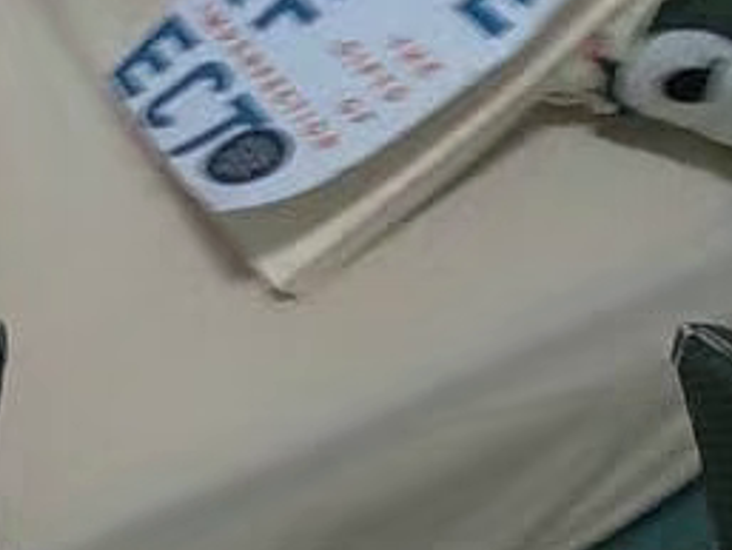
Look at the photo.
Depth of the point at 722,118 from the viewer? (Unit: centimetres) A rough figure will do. Around 44cm.
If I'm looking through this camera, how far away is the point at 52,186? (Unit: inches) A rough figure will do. About 19in from the camera.
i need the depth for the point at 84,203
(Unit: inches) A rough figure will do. 19in from the camera.
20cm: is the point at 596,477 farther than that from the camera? Yep
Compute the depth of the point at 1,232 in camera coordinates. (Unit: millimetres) 469mm from the camera.
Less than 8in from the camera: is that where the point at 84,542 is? Nope
